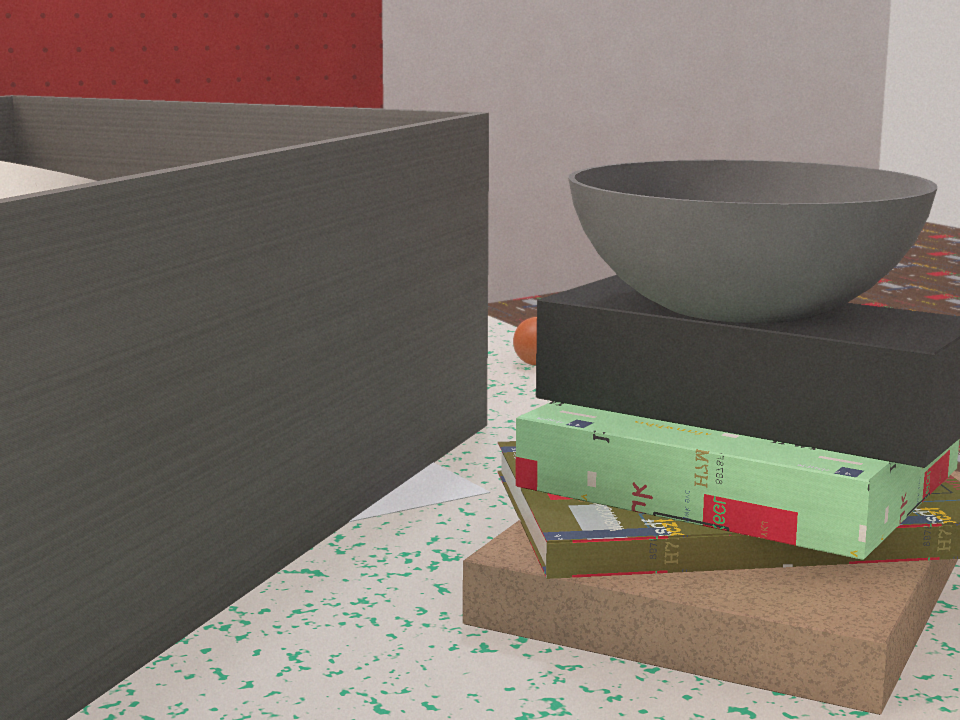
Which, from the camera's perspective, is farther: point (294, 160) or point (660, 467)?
point (294, 160)

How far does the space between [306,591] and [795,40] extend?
4943mm

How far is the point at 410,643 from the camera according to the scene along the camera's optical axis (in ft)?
2.24

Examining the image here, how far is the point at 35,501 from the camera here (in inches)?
22.69

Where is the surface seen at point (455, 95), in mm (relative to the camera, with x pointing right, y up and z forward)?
(-75, 805, 4412)

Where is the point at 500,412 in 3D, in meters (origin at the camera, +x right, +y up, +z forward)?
(0.015, -0.038, 1.063)

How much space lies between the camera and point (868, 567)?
0.69 m

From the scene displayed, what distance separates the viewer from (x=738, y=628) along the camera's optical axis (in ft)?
2.09

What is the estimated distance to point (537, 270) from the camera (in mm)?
4760

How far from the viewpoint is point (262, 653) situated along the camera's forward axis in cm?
67.1

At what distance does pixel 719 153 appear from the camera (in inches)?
204.84

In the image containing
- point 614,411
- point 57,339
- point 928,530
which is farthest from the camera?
point 614,411

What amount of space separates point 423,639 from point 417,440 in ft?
0.81

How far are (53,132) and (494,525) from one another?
0.51m

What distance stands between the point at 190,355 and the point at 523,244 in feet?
13.31

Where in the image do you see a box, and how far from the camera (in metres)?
[759,371], 0.690 metres

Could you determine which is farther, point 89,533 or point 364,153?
point 364,153

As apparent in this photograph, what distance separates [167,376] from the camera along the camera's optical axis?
2.144ft
